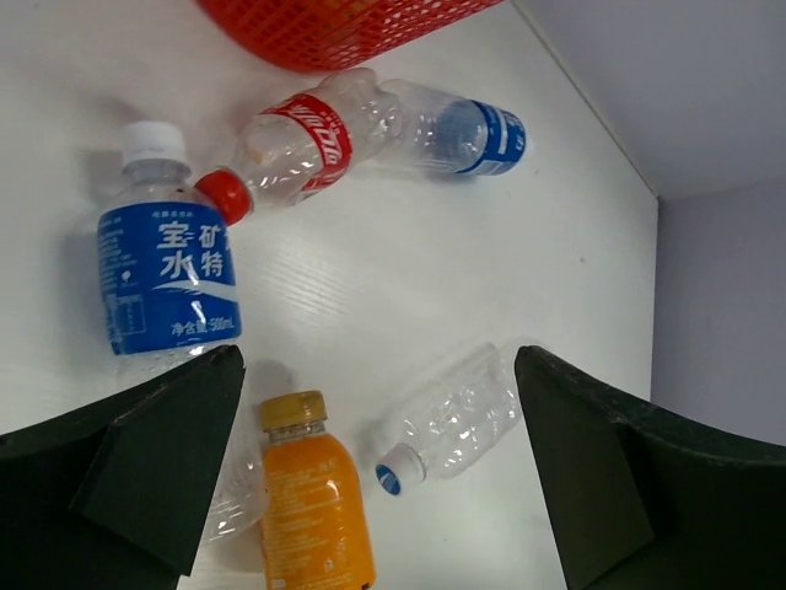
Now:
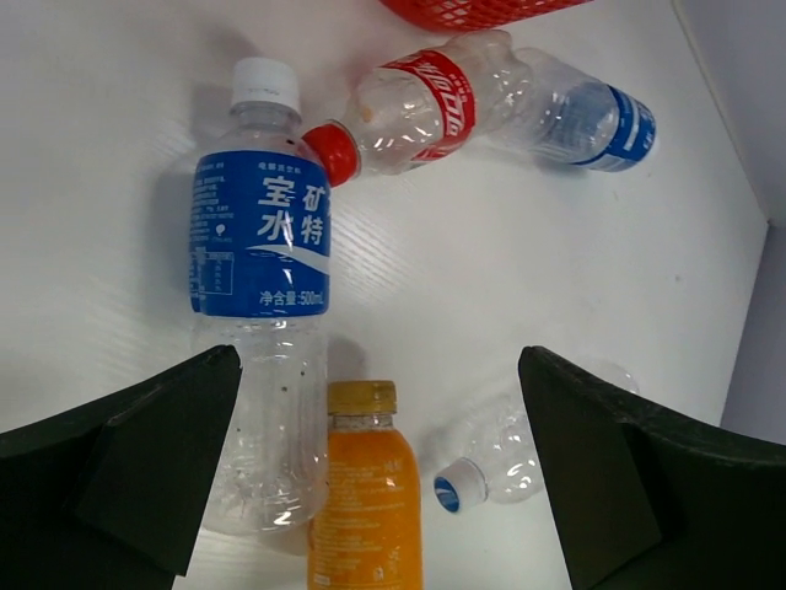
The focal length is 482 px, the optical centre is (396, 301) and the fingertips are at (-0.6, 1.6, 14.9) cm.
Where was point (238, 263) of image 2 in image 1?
[147, 302]
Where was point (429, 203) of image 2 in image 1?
[330, 226]
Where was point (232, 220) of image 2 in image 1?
[136, 266]
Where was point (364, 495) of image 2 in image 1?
[304, 496]
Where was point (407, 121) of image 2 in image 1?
[289, 157]
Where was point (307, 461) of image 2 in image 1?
[241, 470]
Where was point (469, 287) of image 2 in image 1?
[381, 293]
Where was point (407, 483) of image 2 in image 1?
[344, 478]
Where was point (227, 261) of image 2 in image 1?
[137, 302]
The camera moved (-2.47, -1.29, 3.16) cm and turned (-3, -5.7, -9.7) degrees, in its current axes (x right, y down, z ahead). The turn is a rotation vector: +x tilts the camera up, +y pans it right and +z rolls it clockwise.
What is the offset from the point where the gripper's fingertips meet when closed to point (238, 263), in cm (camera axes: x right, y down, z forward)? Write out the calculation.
Match in image 1: (147, 302)
Lens distortion: small, but the point shifts too little to triangulate reliably
Estimated depth ≈ 19.6 cm
Right of the camera = (x - centre x) · depth / focal length = (238 - 396) · 19.6 / 482 = -6.4 cm
Down from the camera = (y - centre y) · depth / focal length = (263 - 301) · 19.6 / 482 = -1.5 cm
Offset = (right, down, depth) - fingertips = (-6.4, -1.5, 19.6) - (-0.6, 1.6, 14.9) = (-5.8, -3.1, 4.7) cm
Between the fingers? no
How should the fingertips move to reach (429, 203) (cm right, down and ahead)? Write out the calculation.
Match in image 1: (330, 226)
Lens distortion: small
Without the rotation = (330, 226) rotated by (3, 5.7, 9.7) degrees = (393, 195)
Shift in x = 393 - 429 = -36 px
Pixels from centre = 393 - 396 = -3 px
Depth = (focal length · move right - pixels from centre · move ahead) / shift = (482 · (-2.47) - (-3) · 3.16) / (-36) = (-1190.54 - (-9.48)) / (-36) = -1181.06 / (-36) = 32.8 cm
Right of the camera = (x - centre x) · depth / focal length = (429 - 396) · 32.8 / 482 = 2.2 cm
Down from the camera = (y - centre y) · depth / focal length = (203 - 301) · 32.8 / 482 = -6.7 cm
Offset = (right, down, depth) - fingertips = (2.2, -6.7, 32.8) - (-0.6, 1.6, 14.9) = (2.8, -8.3, 17.9) cm
Between the fingers? no
